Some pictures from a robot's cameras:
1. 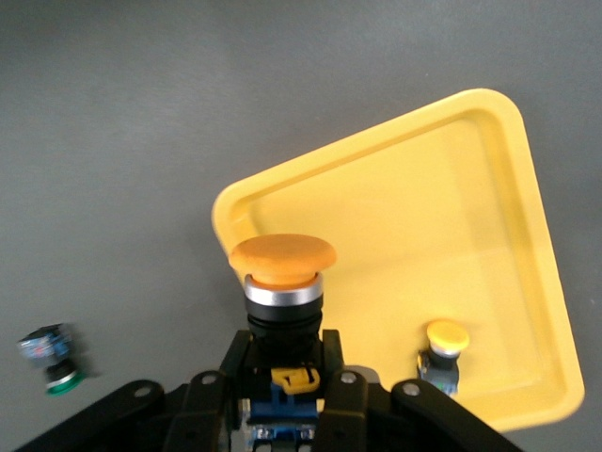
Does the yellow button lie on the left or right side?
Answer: Right
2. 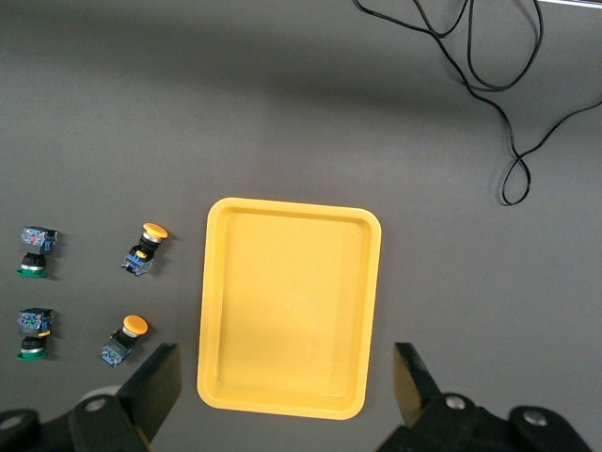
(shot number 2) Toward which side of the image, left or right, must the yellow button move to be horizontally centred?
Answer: Right
